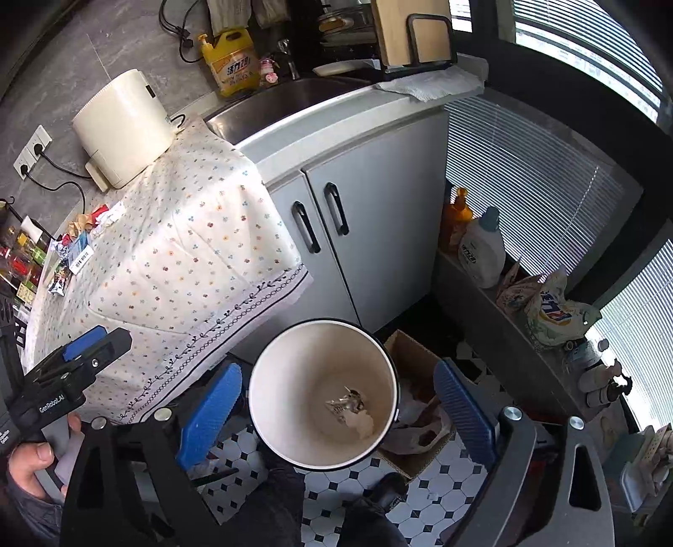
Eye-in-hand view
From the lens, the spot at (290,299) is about 51.5 centimetres away.
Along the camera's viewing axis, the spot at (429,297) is 105.0 centimetres out.
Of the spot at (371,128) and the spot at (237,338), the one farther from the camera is the spot at (237,338).
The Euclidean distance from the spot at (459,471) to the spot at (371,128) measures 112.0 centimetres.
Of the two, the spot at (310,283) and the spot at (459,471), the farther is the spot at (459,471).
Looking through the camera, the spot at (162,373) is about 42.2 centimetres away.
